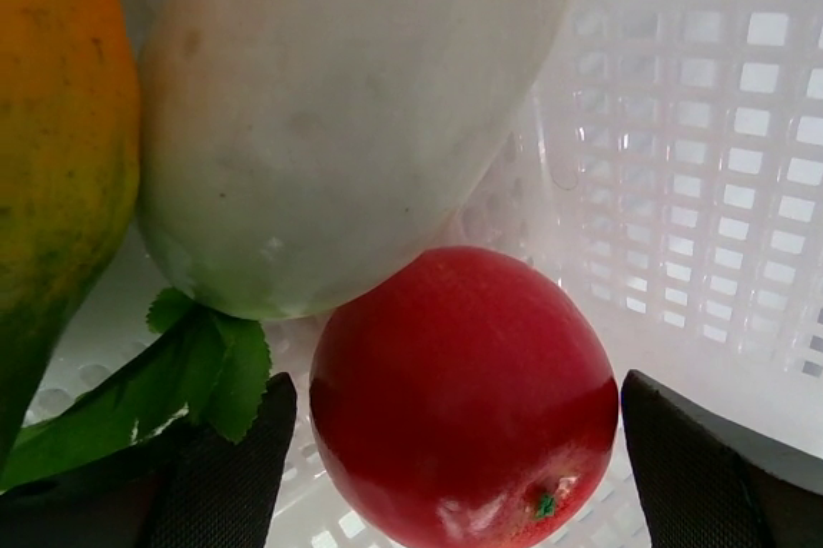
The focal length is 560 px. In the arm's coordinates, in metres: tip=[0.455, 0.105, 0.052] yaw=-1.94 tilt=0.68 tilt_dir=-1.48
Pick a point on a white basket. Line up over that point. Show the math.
White basket: pixel (744, 140)
Spot straight below the gripper: (451, 377)
Error right in the picture ≈ 0.067 m
Error up in the picture ≈ 0.058 m
Picture right, in the arm's axes = (cos(yaw), sin(yaw)) = (cos(-1.94), sin(-1.94)) = (-0.361, -0.933)
Picture up, in the arm's axes = (-sin(yaw), cos(yaw)) = (0.933, -0.361)
Move = error right × picture right + error up × picture up = 0.067 × (-0.361, -0.933) + 0.058 × (0.933, -0.361) = (0.030, -0.083) m
Goal = tip + move = (0.455, 0.105) + (0.030, -0.083) = (0.485, 0.022) m
Distance to move = √(0.030² + (-0.083)²) = 0.088 m
Lined up before moving (within 0.02 m)? 0.088 ≥ 0.02, so no
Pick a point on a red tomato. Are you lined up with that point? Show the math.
Red tomato: pixel (461, 398)
Spot straight below the gripper: (451, 377)
Error right in the picture ≈ -0.015 m
Error up in the picture ≈ 0.020 m (as if seen from straight overhead; perspective puts the point's pixel below the landing spot)
Picture right, in the arm's axes = (cos(yaw), sin(yaw)) = (cos(-1.94), sin(-1.94)) = (-0.361, -0.933)
Picture up, in the arm's axes = (-sin(yaw), cos(yaw)) = (0.933, -0.361)
Move = error right × picture right + error up × picture up = -0.015 × (-0.361, -0.933) + 0.020 × (0.933, -0.361) = (0.024, 0.007) m
Goal = tip + move = (0.455, 0.105) + (0.024, 0.007) = (0.479, 0.112) m
Distance to move = √(0.024² + 0.007²) = 0.025 m
Lined up (within 0.02 m)? 0.025 ≥ 0.02, so no
